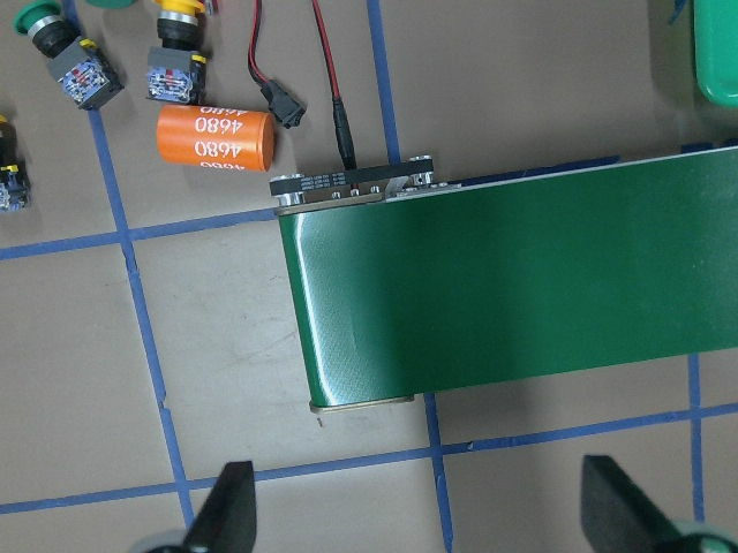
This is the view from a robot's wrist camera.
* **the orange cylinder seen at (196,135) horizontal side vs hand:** left
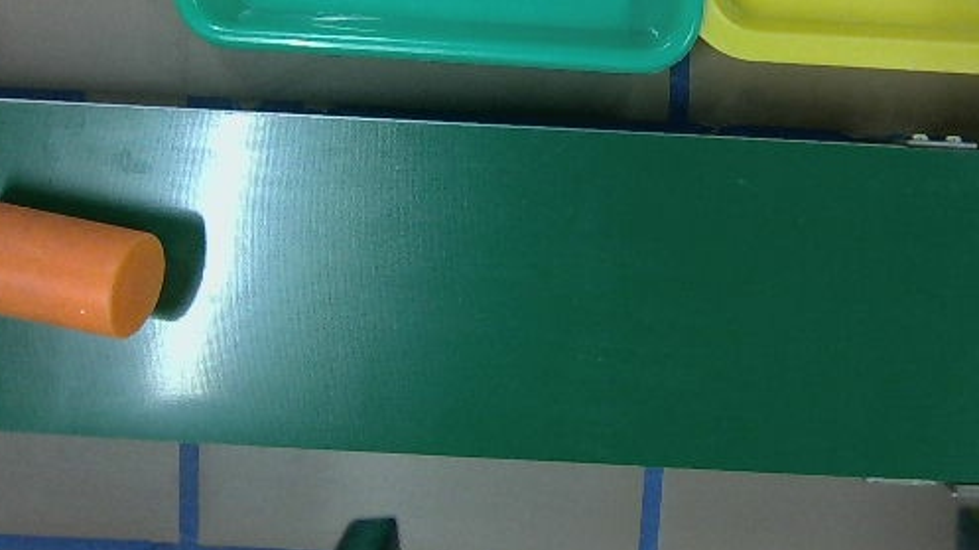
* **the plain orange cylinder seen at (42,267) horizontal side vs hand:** left
